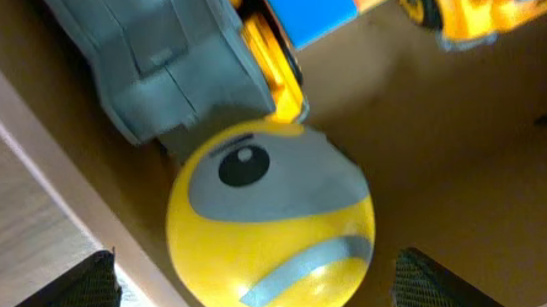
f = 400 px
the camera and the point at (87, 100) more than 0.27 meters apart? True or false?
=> false
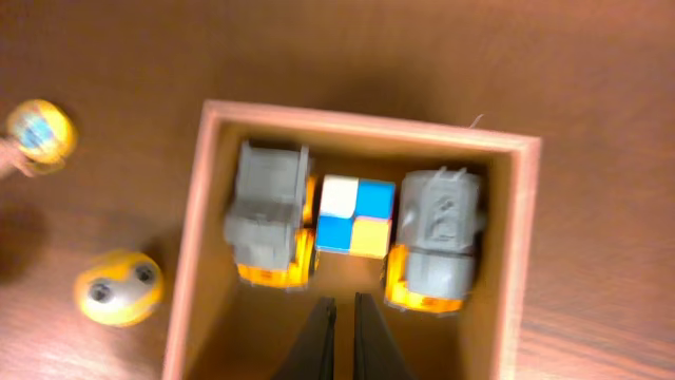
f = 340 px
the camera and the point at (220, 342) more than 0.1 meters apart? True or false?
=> true
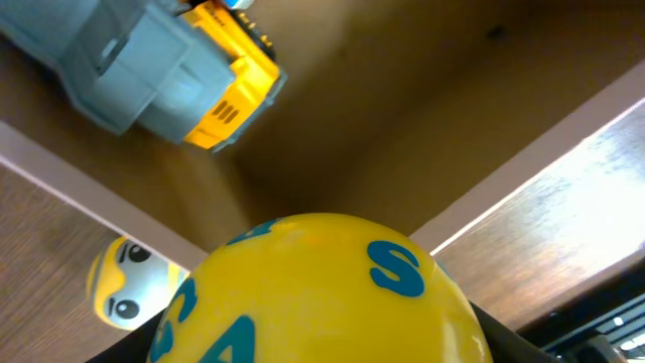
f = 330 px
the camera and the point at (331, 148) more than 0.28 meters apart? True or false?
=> false
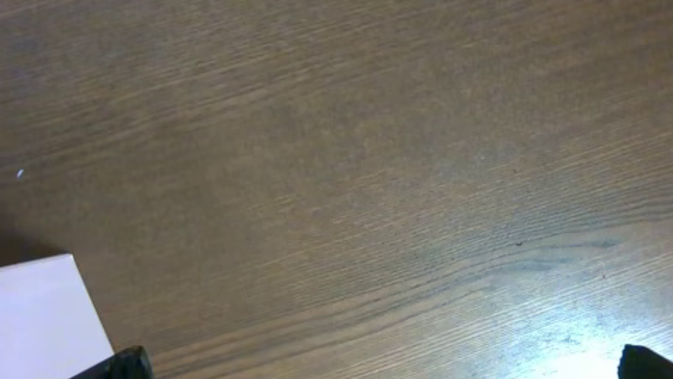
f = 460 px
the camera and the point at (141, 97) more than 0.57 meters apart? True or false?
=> false
